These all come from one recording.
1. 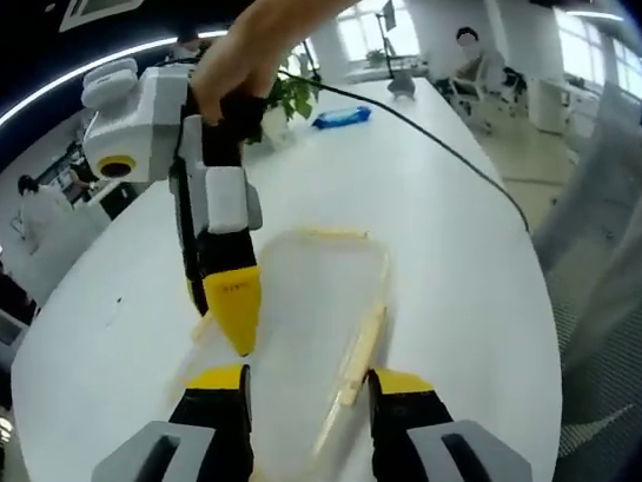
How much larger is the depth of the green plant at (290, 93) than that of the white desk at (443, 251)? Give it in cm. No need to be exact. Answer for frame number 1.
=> ~38 centimeters.
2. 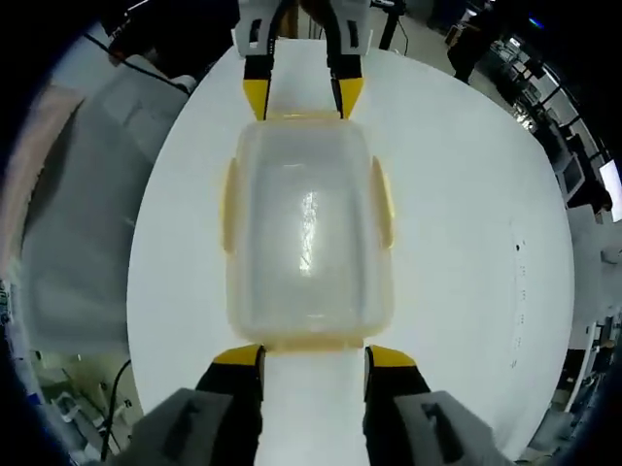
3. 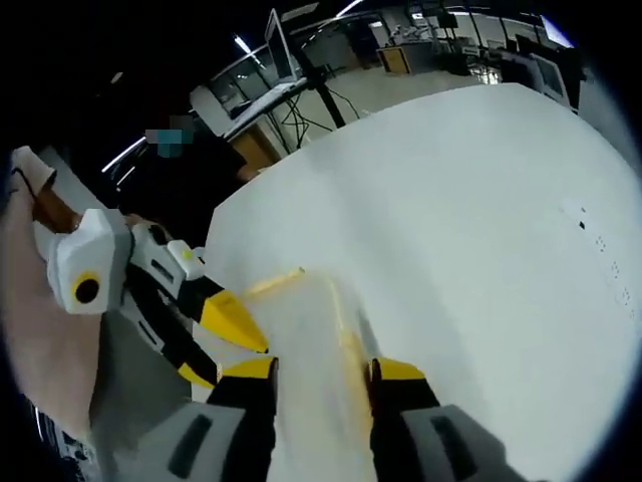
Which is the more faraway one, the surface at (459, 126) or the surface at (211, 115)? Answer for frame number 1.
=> The surface at (459, 126).
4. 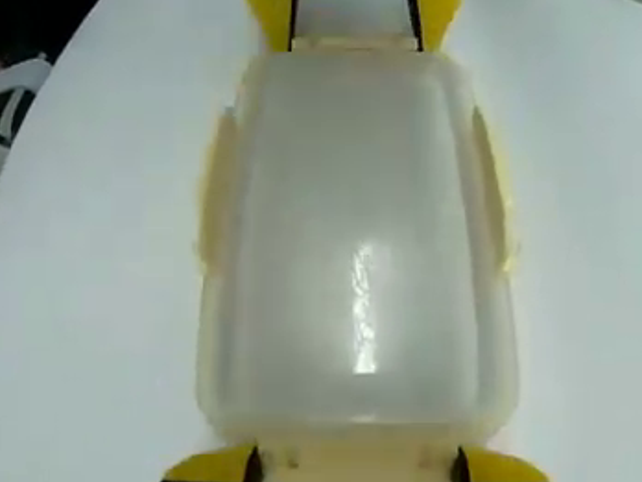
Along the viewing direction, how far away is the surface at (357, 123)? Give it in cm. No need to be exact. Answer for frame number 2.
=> ~23 centimeters.
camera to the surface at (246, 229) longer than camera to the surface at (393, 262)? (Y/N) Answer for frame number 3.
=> Y.
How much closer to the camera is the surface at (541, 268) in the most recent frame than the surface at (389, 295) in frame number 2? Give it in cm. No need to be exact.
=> 6 centimeters.
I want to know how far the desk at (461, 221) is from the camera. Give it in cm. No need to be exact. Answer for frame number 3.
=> ~19 centimeters.
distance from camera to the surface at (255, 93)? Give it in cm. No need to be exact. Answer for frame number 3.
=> ~425 centimeters.
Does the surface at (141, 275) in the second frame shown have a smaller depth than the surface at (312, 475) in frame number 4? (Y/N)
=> N.
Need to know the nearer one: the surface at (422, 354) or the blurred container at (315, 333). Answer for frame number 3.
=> The surface at (422, 354).
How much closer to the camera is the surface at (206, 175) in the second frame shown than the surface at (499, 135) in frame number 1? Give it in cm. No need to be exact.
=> 194 centimeters.
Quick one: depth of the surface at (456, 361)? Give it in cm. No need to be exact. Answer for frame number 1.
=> ~16 centimeters.
